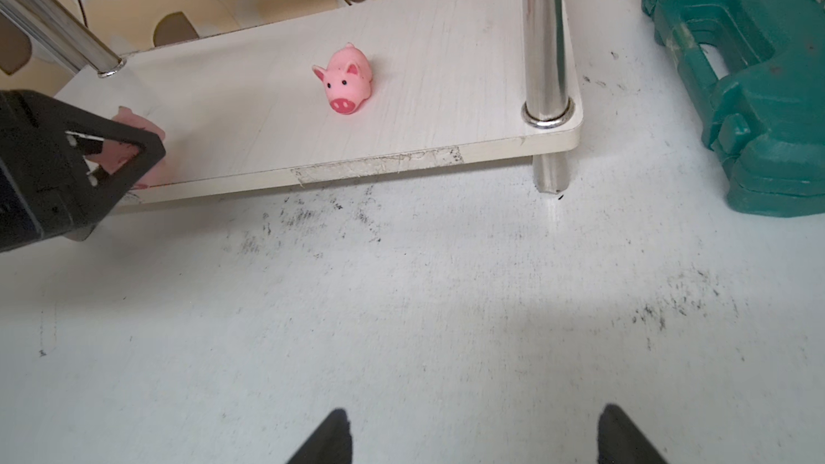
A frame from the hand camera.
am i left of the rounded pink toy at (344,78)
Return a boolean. False
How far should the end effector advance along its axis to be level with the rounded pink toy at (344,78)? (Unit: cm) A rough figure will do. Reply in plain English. 21 cm along the approach axis.
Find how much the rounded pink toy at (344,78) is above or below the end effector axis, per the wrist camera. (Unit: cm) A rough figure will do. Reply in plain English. That's 5 cm up, gripper frame.
